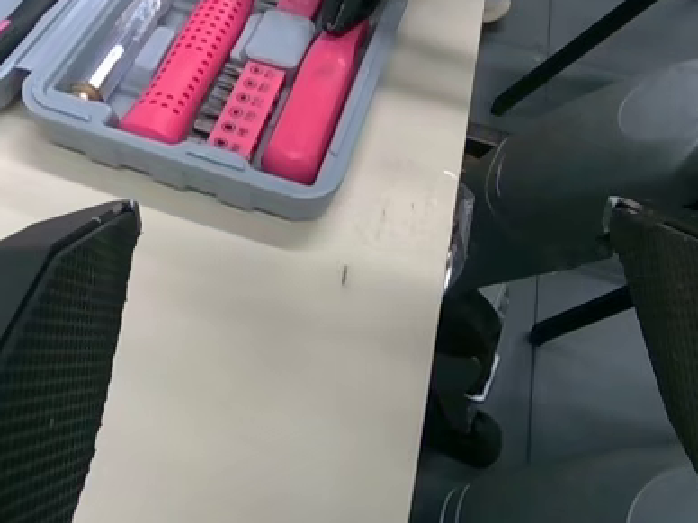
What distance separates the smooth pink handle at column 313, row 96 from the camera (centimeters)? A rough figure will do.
26 cm
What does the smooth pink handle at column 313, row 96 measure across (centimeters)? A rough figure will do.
2 cm
